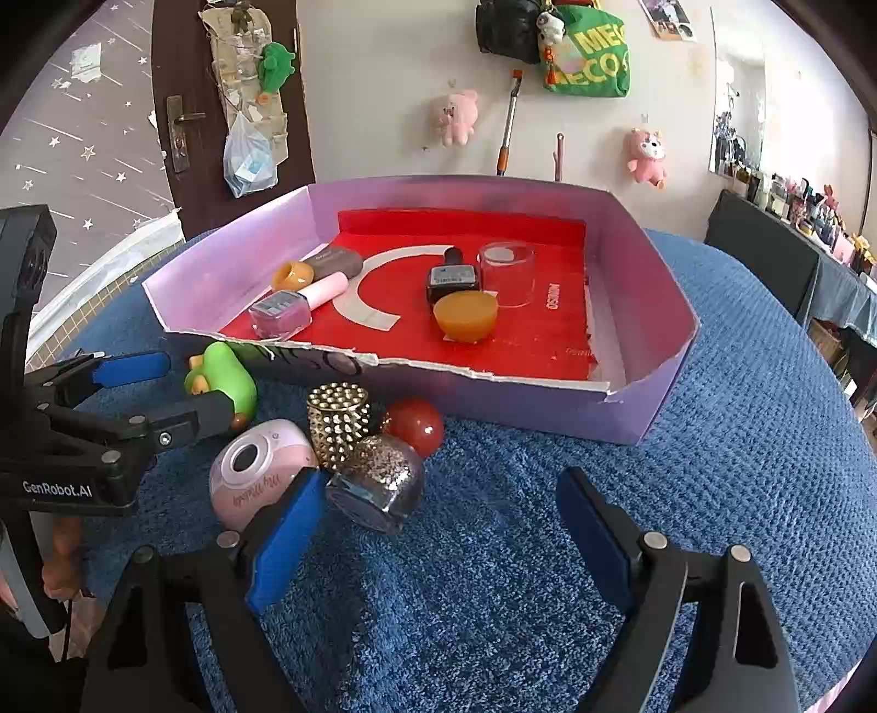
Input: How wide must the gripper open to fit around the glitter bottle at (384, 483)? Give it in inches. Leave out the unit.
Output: 1.2
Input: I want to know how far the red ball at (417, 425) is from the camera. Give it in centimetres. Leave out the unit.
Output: 12.9
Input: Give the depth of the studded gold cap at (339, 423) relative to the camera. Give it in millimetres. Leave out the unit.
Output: 125
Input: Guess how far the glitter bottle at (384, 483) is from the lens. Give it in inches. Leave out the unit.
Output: 4.2
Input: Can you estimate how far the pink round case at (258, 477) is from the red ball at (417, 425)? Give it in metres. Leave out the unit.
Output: 0.065
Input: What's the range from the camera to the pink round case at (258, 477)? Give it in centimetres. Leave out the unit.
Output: 10.7
